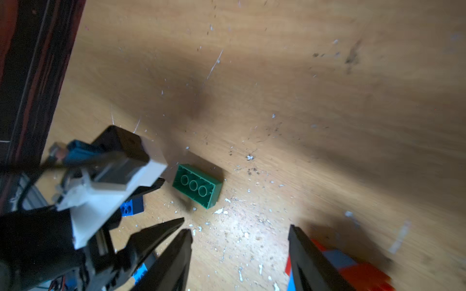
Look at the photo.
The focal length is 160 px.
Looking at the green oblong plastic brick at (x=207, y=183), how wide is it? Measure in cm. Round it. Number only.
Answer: 4
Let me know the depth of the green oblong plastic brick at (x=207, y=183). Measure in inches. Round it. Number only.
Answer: 9
